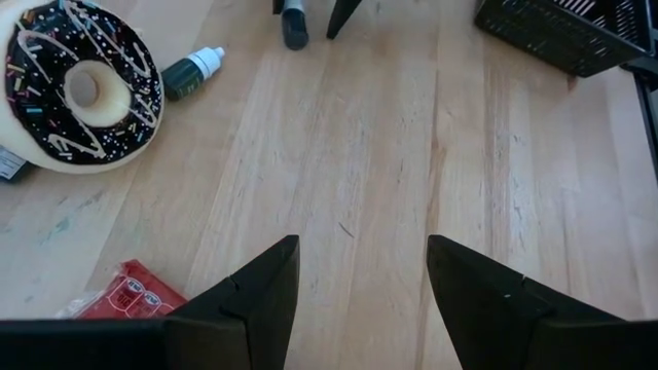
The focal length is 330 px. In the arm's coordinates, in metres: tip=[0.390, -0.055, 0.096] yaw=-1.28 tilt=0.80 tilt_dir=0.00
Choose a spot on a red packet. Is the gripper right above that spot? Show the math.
Red packet: at (129, 296)
Spot straight below the gripper: (302, 284)
Error right in the image ≈ -0.086 m
Error up in the image ≈ -0.012 m
Image right, in the arm's axes = (cos(yaw), sin(yaw)) = (cos(-1.28), sin(-1.28)) = (0.287, -0.958)
Image up, in the arm's axes = (-sin(yaw), cos(yaw)) = (0.958, 0.287)
Move = error right × image right + error up × image up = -0.086 × (0.287, -0.958) + (-0.012) × (0.958, 0.287) = (-0.036, 0.079) m
Target = tip + move = (0.390, -0.055) + (-0.036, 0.079) = (0.354, 0.024) m
Length of the move = √((-0.036)² + 0.079²) = 0.087 m
Lined up (within 0.02 m)? 0.087 ≥ 0.02, so no
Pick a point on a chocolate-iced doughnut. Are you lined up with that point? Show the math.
Chocolate-iced doughnut: at (77, 87)
Spot straight below the gripper: (302, 284)
Error right in the image ≈ -0.119 m
Error up in the image ≈ 0.076 m
Image right, in the arm's axes = (cos(yaw), sin(yaw)) = (cos(-1.28), sin(-1.28)) = (0.287, -0.958)
Image up, in the arm's axes = (-sin(yaw), cos(yaw)) = (0.958, 0.287)
Move = error right × image right + error up × image up = -0.119 × (0.287, -0.958) + 0.076 × (0.958, 0.287) = (0.039, 0.136) m
Target = tip + move = (0.390, -0.055) + (0.039, 0.136) = (0.429, 0.081) m
Length of the move = √(0.039² + 0.136²) = 0.141 m
Lined up (within 0.02 m)? 0.141 ≥ 0.02, so no
